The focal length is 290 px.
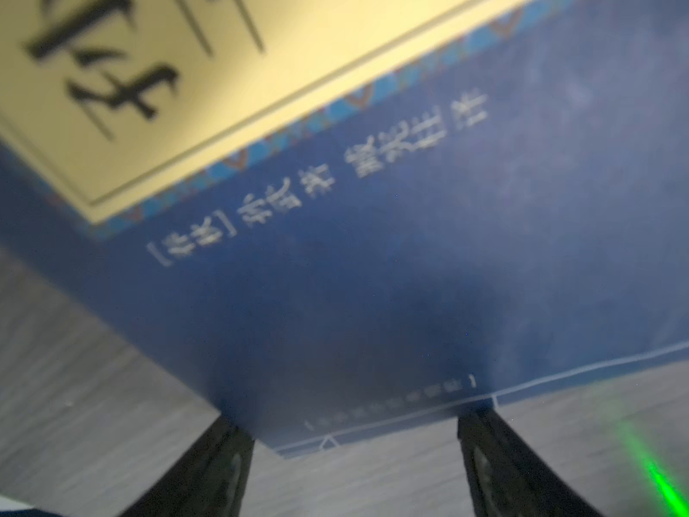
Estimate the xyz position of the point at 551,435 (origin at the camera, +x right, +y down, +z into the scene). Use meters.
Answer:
(0.073, 0.058, 0.101)

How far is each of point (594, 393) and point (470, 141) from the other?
9.2cm

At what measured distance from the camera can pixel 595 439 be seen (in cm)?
10.2

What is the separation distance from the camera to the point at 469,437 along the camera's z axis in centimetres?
8.5

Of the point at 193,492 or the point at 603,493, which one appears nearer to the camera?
the point at 193,492

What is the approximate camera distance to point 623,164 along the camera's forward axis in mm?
44

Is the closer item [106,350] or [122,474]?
[106,350]

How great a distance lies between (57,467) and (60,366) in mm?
65

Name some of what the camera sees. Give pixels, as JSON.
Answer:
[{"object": "book", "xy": [378, 268]}]

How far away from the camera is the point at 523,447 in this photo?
70 millimetres

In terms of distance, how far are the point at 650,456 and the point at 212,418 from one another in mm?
162

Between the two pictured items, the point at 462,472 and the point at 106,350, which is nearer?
the point at 106,350

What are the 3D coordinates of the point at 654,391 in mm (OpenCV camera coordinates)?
(96, 39, 87)

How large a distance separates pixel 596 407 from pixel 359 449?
0.262 ft

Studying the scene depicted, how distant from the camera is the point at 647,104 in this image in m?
0.040

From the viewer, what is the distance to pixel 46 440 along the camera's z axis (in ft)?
0.366

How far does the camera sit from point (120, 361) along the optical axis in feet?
0.287

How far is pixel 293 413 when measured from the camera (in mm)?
82
